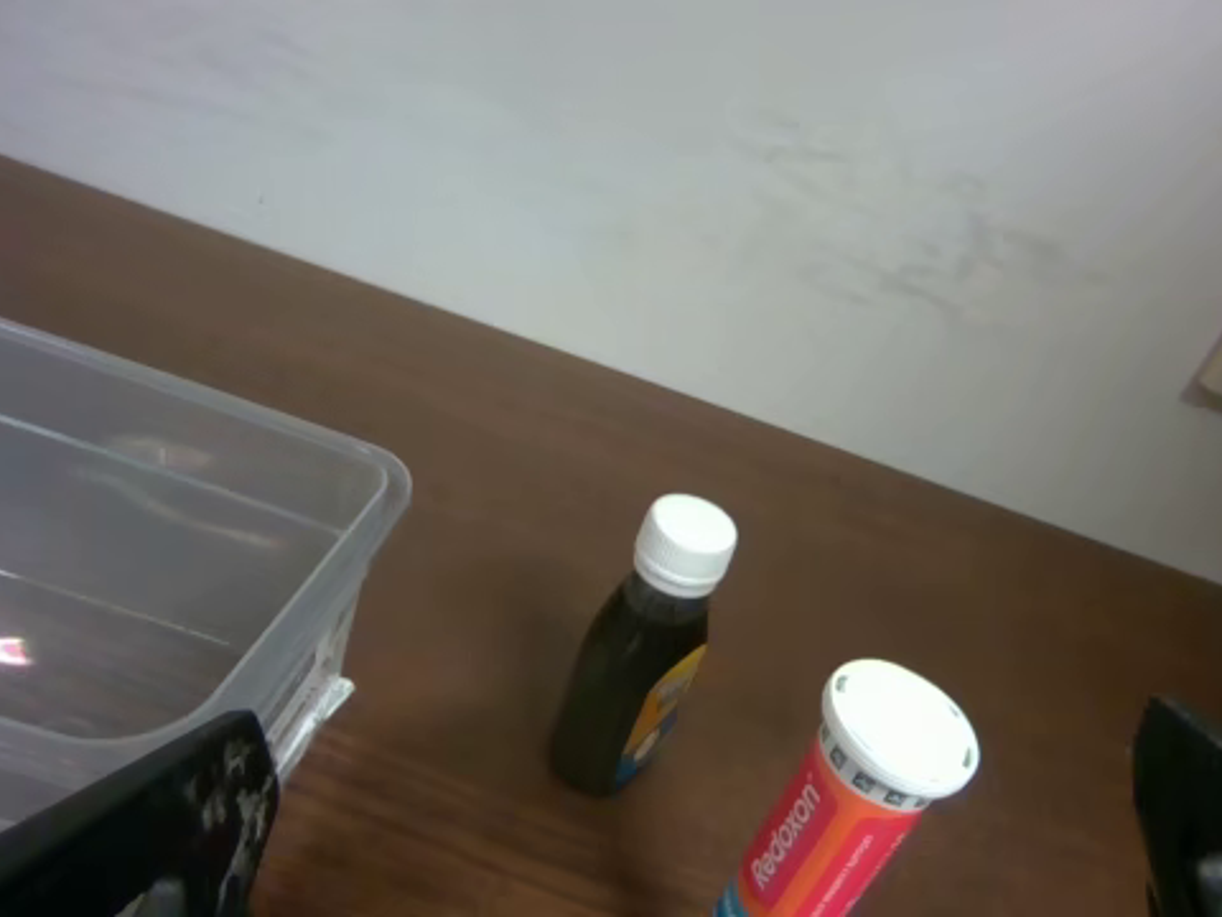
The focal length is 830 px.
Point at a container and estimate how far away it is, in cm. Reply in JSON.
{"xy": [126, 526], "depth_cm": 28.1}
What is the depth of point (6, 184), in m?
0.573
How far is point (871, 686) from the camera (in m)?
0.182
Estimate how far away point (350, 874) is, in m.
0.247
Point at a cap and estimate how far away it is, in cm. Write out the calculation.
Position in the image: (686, 536)
Edge pixels: (665, 593), (705, 499)
Span in the image = √((705 - 665)² + (593 - 499)²) = 102 px
True span ≈ 3.4 cm
Depth = focal length × true span / span in the image = 830 × 3.4 / 102 = 27.7 cm
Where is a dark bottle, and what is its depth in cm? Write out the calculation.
Position in the image: (640, 658)
Edge pixels: (594, 623), (696, 669)
Span in the image = √((696 - 594)² + (669 - 623)²) = 112 px
True span ≈ 3.8 cm
Depth = focal length × true span / span in the image = 830 × 3.8 / 112 = 28.2 cm
